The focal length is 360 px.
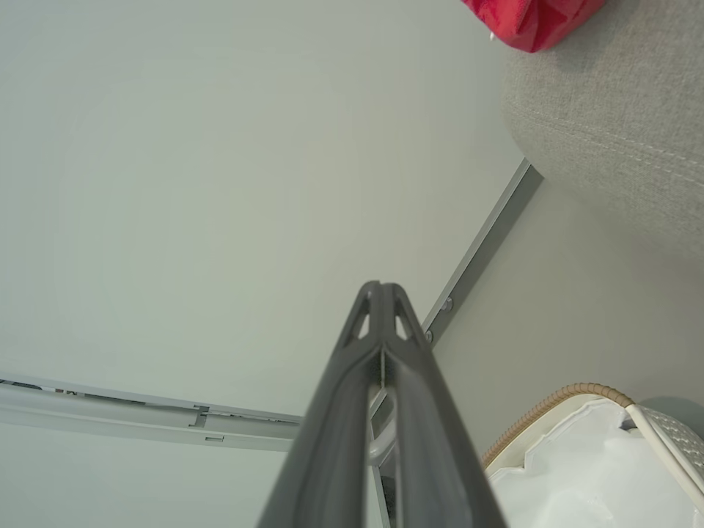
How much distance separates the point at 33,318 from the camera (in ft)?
2.244

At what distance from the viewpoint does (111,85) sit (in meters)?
0.520

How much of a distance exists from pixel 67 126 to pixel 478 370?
0.824 metres

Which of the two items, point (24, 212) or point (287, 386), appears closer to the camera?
point (24, 212)

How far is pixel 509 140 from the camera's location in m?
0.634

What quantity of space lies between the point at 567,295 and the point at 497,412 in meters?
0.248

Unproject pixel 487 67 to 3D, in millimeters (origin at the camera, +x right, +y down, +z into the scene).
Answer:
(221, -321, 568)

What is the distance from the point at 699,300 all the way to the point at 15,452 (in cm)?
104.5

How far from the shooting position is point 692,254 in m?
0.188

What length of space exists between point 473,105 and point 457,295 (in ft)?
1.439

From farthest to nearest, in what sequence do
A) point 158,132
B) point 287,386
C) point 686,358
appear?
1. point 287,386
2. point 158,132
3. point 686,358

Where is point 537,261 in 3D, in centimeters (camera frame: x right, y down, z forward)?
(34.9, -0.4, 65.4)

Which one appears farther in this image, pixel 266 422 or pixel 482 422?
pixel 266 422

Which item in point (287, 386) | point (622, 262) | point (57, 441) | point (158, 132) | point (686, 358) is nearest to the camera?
point (686, 358)

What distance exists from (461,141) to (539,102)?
1.205ft

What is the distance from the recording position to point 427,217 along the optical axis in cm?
69.4

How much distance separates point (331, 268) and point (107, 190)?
0.402m

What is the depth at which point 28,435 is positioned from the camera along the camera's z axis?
0.633m

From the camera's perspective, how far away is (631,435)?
14.56 inches

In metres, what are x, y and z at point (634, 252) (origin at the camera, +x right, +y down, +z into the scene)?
(0.405, -0.016, 0.487)

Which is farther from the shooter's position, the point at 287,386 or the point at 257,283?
the point at 287,386

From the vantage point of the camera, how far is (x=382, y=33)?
0.531 metres

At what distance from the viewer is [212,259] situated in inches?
26.89
